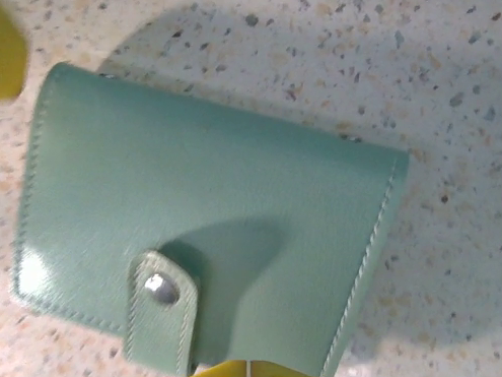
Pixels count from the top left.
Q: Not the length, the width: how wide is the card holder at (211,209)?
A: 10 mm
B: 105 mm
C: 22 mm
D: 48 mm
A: B
